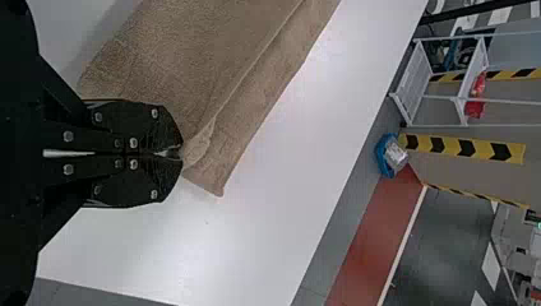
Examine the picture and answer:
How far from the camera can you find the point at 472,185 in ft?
7.38

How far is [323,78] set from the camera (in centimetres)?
42.2

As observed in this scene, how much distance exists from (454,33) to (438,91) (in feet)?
2.46

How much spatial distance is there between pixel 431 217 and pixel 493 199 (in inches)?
34.20

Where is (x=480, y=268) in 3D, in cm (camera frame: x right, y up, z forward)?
(371.4, -210.7, 495.3)

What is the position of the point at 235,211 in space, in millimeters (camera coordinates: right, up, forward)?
(-50, -75, 351)

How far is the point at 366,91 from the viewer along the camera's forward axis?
499 millimetres

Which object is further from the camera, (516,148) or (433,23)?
(433,23)

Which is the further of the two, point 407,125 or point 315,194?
point 407,125

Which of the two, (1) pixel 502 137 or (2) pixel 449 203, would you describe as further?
(2) pixel 449 203

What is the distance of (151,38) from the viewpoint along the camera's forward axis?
9.68 inches

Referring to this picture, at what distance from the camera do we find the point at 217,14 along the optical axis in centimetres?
27.3

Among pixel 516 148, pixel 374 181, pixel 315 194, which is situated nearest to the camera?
pixel 315 194

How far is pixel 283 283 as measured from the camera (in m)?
0.42

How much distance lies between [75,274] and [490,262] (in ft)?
23.58

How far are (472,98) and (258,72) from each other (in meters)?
1.84

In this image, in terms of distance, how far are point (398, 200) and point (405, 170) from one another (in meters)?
0.28

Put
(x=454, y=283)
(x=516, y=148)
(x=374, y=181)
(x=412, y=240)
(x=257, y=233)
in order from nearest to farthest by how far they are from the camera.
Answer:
(x=257, y=233) → (x=516, y=148) → (x=374, y=181) → (x=412, y=240) → (x=454, y=283)

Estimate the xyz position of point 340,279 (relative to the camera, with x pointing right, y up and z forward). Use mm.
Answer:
(475, -932, 2004)

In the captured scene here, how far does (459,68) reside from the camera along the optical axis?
2313 millimetres

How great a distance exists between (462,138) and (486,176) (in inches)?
15.47

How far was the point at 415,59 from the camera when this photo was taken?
213.7 centimetres

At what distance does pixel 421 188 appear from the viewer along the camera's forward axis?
9.054 feet
